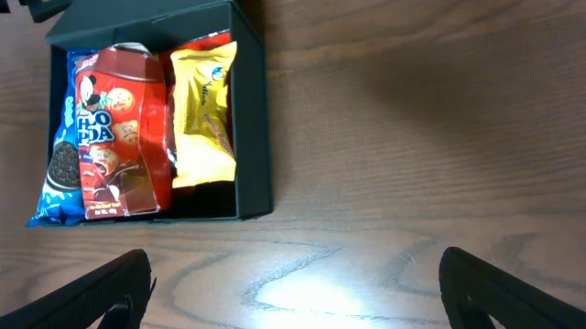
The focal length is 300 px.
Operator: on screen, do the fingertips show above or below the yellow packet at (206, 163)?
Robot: below
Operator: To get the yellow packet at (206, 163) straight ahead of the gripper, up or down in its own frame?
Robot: down
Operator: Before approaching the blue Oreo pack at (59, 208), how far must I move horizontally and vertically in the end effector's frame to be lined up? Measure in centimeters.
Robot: left: 19.8 / down: 6.9
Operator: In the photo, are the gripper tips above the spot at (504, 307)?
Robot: yes
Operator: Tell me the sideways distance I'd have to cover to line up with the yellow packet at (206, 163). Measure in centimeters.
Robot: left: 6.4
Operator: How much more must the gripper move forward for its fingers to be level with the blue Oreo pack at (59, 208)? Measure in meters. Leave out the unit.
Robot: 0.139
